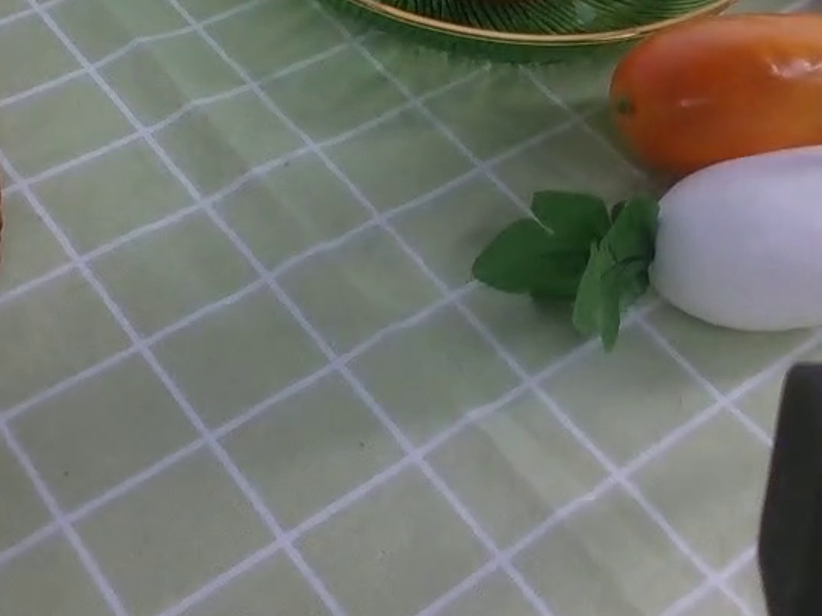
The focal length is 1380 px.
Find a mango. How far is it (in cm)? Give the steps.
Position in the image: (746, 87)
Opposite edges: (735, 15), (763, 152)
Apparent span = sqrt((763 - 735)^2 + (152 - 15)^2) = 140 px
Physical span ≈ 4.7 cm
Depth = focal length * physical span / apparent span = 1380 * 4.7 / 140 = 46.3 cm
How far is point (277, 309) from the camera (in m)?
0.425
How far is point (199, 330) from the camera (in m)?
0.417
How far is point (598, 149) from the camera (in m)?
0.486
